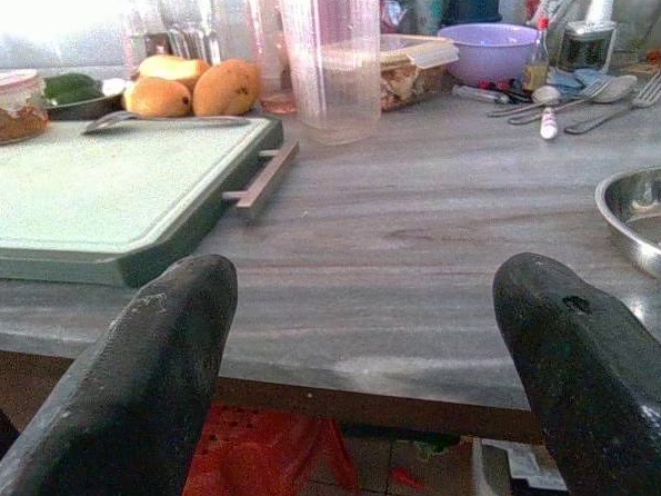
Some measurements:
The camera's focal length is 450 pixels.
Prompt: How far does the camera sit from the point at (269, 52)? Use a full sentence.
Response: The z-distance from the camera to the point at (269, 52) is 54.1 cm.

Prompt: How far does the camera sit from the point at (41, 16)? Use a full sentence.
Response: The z-distance from the camera to the point at (41, 16) is 85.0 cm.

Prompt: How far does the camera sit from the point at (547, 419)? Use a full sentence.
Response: The z-distance from the camera to the point at (547, 419) is 7.8 cm.

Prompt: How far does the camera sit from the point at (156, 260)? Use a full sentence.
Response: The z-distance from the camera to the point at (156, 260) is 26.0 cm.

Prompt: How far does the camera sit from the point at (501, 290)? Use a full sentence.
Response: The z-distance from the camera to the point at (501, 290) is 9.5 cm.

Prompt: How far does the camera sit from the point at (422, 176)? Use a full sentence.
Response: The z-distance from the camera to the point at (422, 176) is 36.4 cm.

